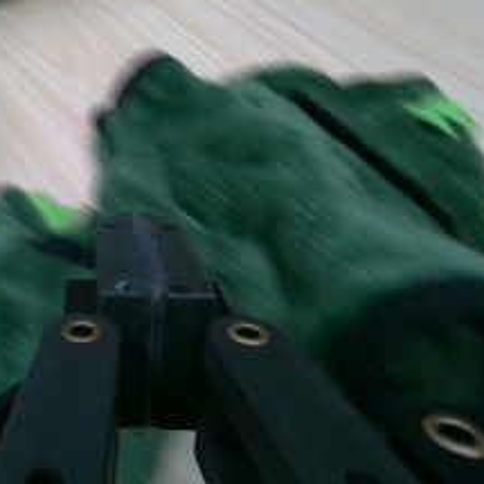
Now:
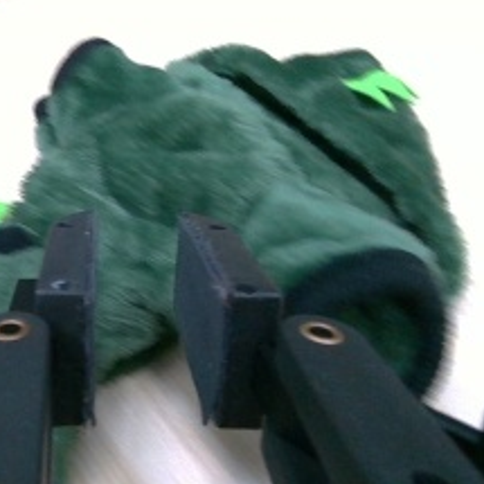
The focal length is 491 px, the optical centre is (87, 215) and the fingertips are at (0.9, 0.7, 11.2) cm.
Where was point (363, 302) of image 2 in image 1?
[440, 324]
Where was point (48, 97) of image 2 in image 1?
[111, 110]
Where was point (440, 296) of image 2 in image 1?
out of view
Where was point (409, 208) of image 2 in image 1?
[468, 232]
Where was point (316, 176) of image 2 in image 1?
[380, 196]
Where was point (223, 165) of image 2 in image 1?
[291, 180]
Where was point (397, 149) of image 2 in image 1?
[456, 175]
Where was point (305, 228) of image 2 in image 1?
[380, 247]
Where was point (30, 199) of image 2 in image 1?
[106, 206]
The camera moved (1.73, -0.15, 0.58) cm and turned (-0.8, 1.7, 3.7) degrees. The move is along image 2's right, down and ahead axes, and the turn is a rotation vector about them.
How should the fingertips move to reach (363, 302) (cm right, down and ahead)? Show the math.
Match in image 1: (440, 324)
Lens distortion: small
With the camera's turn undone = (440, 324) rotated by (0.8, -1.7, -3.7) degrees = (423, 293)
Disparity in x = 423 - 363 = 60 px
Pixels from centre = 423 - 87 = 336 px
Depth = (focal length * move right - pixels from centre * move ahead) / disparity = (491 * 1.73 - 336 * 0.58) / 60 = (849.43 - 194.88) / 60 = 654.55 / 60 = 10.9 cm
Right of the camera = (x - centre x) * depth / focal length = (363 - 87) * 10.9 / 491 = 6.1 cm
Down from the camera = (y - centre y) * depth / focal length = (302 - 215) * 10.9 / 491 = 1.9 cm
Offset = (right, down, depth) - fingertips = (6.1, 1.9, 10.9) - (0.9, 0.7, 11.2) = (5.2, 1.2, -0.3) cm
Would closing now pinch that exact spot? no
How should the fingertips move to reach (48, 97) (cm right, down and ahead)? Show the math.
Match in image 1: (111, 110)
Lens distortion: small
With the camera's turn undone = (111, 110) rotated by (0.8, -1.7, -3.7) degrees = (89, 102)
Disparity in x = 89 - 48 = 41 px
Pixels from centre = 89 - 87 = 2 px
Depth = (focal length * move right - pixels from centre * move ahead) / disparity = (491 * 1.73 - 2 * 0.58) / 41 = (849.43 - 1.16) / 41 = 848.27 / 41 = 20.7 cm
Right of the camera = (x - centre x) * depth / focal length = (48 - 87) * 20.7 / 491 = -1.6 cm
Down from the camera = (y - centre y) * depth / focal length = (97 - 215) * 20.7 / 491 = -5.0 cm
Offset = (right, down, depth) - fingertips = (-1.6, -5.0, 20.7) - (0.9, 0.7, 11.2) = (-2.5, -5.7, 9.5) cm
Would closing now pinch that exact spot? no
